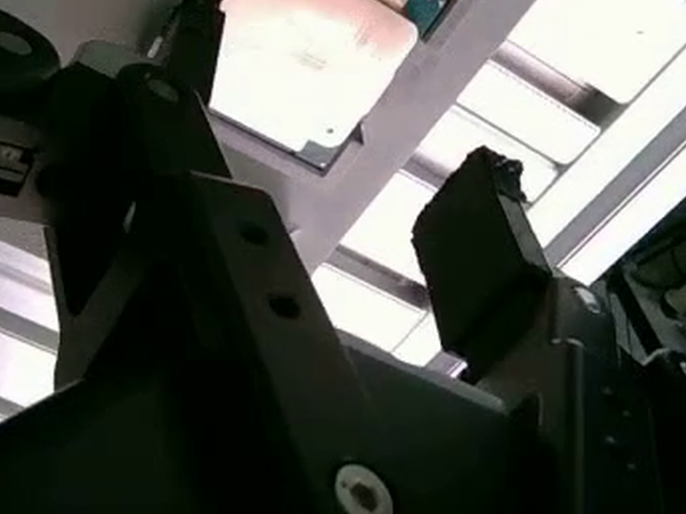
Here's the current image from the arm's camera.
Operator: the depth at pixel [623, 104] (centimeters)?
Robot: From the lens, pixel [623, 104] is about 21.7 cm away.
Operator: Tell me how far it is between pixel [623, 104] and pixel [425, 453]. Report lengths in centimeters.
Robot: Pixel [623, 104] and pixel [425, 453] are 16.4 cm apart.
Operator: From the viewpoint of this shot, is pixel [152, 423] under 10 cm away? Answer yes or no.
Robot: Yes
